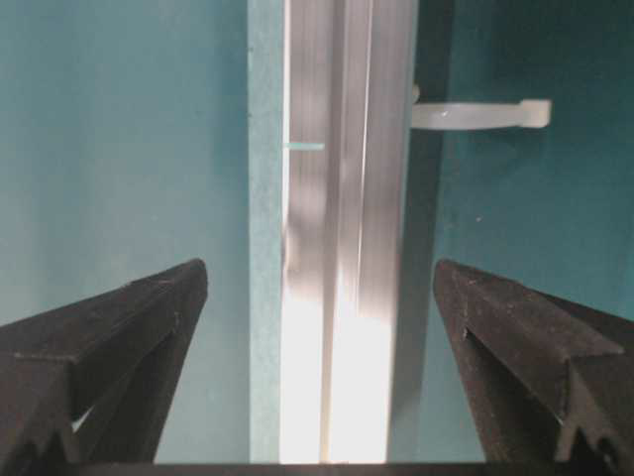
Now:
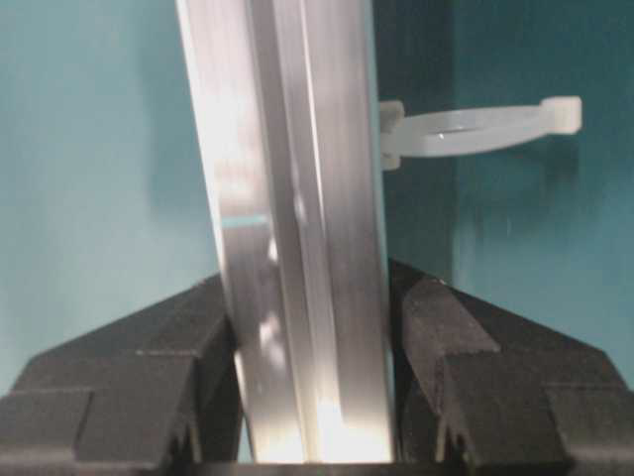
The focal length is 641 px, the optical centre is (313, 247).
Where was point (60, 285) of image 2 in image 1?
[103, 216]
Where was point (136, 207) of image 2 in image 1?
[181, 155]
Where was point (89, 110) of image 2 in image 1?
[157, 68]
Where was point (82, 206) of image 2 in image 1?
[135, 149]
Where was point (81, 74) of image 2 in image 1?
[155, 37]
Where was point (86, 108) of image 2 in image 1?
[154, 66]
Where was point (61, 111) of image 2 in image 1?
[133, 66]
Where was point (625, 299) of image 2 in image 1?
[567, 276]
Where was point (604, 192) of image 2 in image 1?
[559, 186]
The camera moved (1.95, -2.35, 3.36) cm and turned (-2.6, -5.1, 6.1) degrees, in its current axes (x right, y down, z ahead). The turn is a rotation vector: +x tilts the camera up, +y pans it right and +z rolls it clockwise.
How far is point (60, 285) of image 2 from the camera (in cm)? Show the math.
Match in image 1: (103, 216)
Lens distortion: small
With the camera's turn undone = (103, 216) rotated by (2.6, 5.1, -6.1) degrees = (160, 207)
Disparity in x = 160 − 60 = 100 px
Pixels from centre = 160 − 313 = -153 px
Depth = (focal length × move right − pixels from centre × move ahead) ÷ disparity = (641 × 1.95 − (-153) × 3.36) ÷ 100 = (1249.95 − (-514.08)) ÷ 100 = 1764.03 ÷ 100 = 17.6 cm
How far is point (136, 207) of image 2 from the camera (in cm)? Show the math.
Match in image 1: (181, 155)
Lens distortion: small
With the camera's turn undone = (181, 155) rotated by (2.6, 5.1, -6.1) degrees = (228, 138)
Disparity in x = 228 − 136 = 92 px
Pixels from centre = 228 − 313 = -85 px
Depth = (focal length × move right − pixels from centre × move ahead) ÷ disparity = (641 × 1.95 − (-85) × 3.36) ÷ 92 = (1249.95 − (-285.6)) ÷ 92 = 1535.55 ÷ 92 = 16.7 cm
